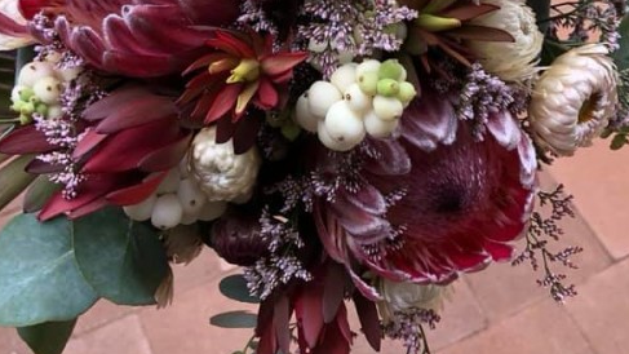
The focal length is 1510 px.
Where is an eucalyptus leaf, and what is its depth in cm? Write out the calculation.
Pixel: (32, 275)
Edge pixels: (1, 324), (66, 218)
Span in the image = √((66 - 1)² + (324 - 218)²) = 124 px
Physical span ≈ 5.0 cm
Distance from the camera = focal length × physical span / span in the image = 1510 × 5.0 / 124 = 60.9 cm
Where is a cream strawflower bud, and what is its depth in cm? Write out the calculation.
Pixel: (574, 100)
Edge pixels: (549, 147), (601, 44)
Span in the image = √((601 - 549)² + (147 - 44)²) = 115 px
Physical span ≈ 4.4 cm
Distance from the camera = focal length × physical span / span in the image = 1510 × 4.4 / 115 = 57.8 cm
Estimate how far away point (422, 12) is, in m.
0.559
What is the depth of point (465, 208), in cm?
59.0
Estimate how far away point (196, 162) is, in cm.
56.5
